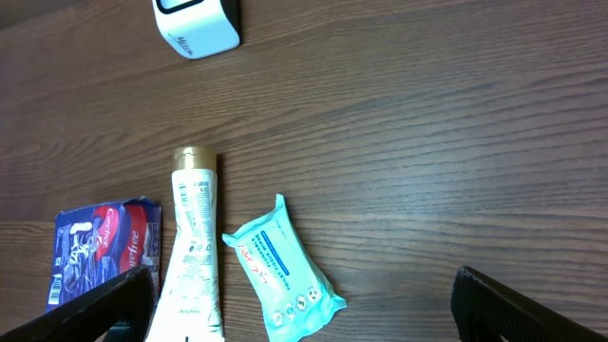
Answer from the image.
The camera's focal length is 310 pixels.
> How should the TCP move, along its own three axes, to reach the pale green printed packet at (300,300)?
Using the gripper's own axes, the move from the fingertips to the pale green printed packet at (300,300) is 1 mm to the left, 153 mm down and 133 mm forward.
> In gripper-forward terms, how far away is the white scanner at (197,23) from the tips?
319 mm ahead.
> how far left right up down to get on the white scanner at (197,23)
122 mm to the left and 78 mm up should do it.
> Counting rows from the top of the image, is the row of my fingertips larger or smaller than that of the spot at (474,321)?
The row number is smaller for the fingertips.
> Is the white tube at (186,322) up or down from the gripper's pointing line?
To aim directly at the white tube at (186,322), the end effector must shift, in its own frame, down.
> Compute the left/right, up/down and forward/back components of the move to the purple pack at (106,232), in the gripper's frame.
The fingertips will meet the purple pack at (106,232) after a gripper-frame move of 209 mm to the left, 125 mm down and 196 mm forward.
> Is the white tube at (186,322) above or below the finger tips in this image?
In the image, the white tube at (186,322) is below the finger tips.
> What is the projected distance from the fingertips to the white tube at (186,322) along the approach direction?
144 mm in the pointing direction.
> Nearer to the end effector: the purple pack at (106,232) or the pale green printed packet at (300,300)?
Should be the pale green printed packet.
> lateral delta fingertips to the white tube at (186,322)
About 116 mm to the left.
